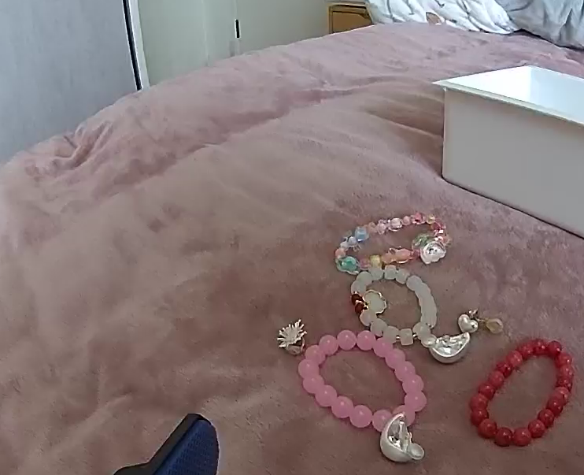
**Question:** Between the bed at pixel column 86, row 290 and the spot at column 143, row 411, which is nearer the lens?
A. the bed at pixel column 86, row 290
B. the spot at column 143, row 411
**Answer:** B

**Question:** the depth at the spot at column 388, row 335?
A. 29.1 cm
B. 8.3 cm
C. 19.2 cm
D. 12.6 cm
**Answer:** A

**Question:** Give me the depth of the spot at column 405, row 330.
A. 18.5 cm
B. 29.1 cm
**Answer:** B

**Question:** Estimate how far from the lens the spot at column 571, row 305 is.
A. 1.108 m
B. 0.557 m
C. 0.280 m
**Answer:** C

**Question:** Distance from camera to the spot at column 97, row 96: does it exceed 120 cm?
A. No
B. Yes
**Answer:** B

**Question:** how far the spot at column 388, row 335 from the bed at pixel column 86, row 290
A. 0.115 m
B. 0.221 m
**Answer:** B

